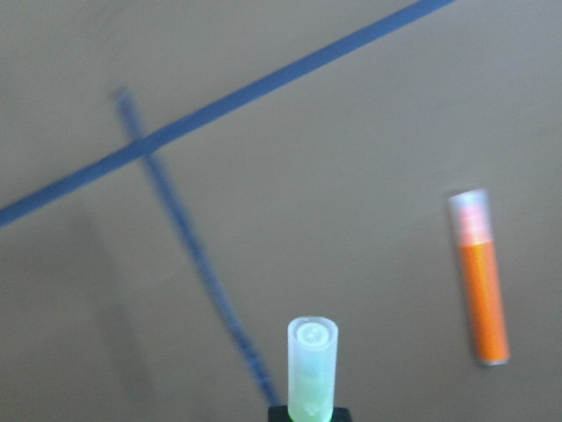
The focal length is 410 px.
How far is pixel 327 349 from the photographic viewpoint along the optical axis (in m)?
0.129

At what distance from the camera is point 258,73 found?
27.0 cm

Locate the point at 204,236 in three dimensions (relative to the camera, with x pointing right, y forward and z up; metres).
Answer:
(-0.052, 0.278, -0.015)

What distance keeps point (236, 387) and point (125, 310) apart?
95 mm

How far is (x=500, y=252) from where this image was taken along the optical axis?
31.0cm

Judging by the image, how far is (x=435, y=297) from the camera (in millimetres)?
305

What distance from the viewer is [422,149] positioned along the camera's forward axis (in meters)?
0.293

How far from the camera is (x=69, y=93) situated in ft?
0.834

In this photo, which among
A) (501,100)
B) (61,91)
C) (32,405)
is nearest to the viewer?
(61,91)

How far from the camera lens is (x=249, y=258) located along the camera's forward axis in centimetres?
28.4

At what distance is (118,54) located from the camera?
0.255 meters

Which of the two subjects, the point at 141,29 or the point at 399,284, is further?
the point at 399,284

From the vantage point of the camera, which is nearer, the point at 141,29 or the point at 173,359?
the point at 141,29

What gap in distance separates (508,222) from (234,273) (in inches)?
8.25

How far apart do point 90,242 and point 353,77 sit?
0.207 m

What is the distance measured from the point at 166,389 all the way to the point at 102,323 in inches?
2.50

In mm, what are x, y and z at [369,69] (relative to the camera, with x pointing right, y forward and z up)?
(60, 280, 99)

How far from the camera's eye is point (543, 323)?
0.321 meters

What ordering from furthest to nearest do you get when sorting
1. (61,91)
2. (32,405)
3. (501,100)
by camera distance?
(501,100) → (32,405) → (61,91)

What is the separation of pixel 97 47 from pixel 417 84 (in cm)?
21.2

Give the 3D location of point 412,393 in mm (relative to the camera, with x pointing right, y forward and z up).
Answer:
(100, 311, -137)

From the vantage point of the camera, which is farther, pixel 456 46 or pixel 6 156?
pixel 456 46

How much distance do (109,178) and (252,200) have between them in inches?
3.69
